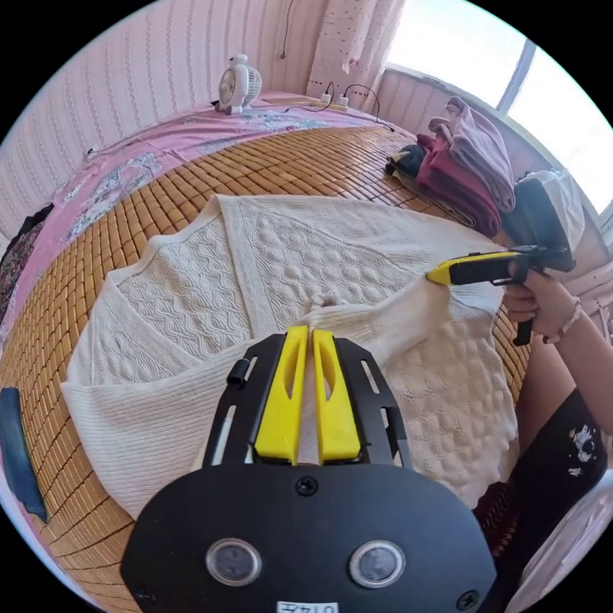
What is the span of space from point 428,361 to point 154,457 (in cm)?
28.3

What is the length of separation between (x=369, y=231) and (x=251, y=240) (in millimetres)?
157

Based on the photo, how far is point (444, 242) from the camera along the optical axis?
0.905 feet

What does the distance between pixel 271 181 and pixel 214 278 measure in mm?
216

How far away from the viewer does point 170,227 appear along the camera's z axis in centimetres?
25.2

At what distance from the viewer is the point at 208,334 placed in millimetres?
184

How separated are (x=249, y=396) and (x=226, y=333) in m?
0.126

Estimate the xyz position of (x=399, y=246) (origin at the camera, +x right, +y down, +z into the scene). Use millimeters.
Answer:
(127, -85, 256)

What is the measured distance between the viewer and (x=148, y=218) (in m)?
0.263

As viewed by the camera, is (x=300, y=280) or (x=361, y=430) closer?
(x=361, y=430)

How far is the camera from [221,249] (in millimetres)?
236

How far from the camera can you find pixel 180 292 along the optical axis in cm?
20.3

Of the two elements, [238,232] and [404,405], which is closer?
[404,405]

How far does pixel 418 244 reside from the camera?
263mm

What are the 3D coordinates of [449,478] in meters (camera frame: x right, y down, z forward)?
(0.145, 0.169, 0.123)

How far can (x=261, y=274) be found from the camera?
0.222 metres

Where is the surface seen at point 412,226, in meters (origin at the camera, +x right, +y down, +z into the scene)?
(0.163, -0.129, 0.282)

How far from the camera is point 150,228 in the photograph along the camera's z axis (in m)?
0.252

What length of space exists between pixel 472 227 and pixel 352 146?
0.362 metres

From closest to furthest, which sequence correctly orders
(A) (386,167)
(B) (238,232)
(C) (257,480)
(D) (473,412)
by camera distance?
1. (C) (257,480)
2. (D) (473,412)
3. (B) (238,232)
4. (A) (386,167)

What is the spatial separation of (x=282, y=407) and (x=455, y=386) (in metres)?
0.201

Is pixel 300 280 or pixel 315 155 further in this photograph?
pixel 315 155

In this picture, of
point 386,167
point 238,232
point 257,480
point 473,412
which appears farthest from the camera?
point 386,167
